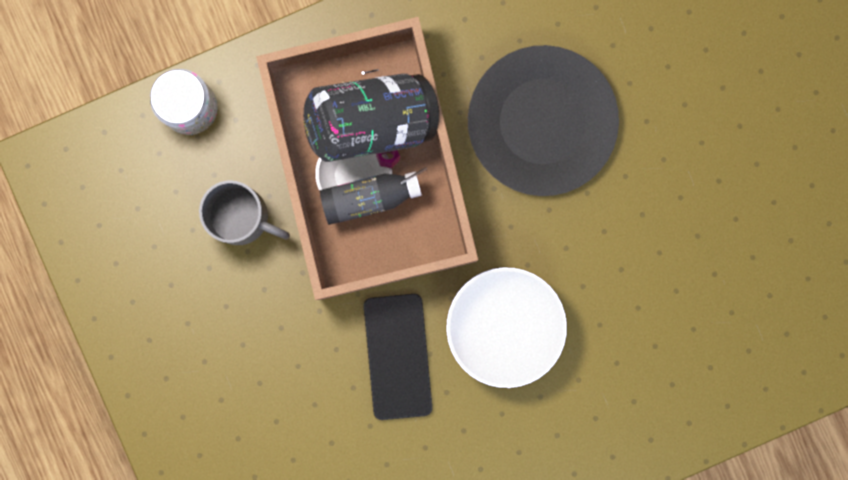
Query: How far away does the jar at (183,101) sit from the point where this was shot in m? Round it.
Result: about 2.5 m
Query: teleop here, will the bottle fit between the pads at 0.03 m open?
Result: no
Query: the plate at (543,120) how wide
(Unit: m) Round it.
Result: about 0.2 m
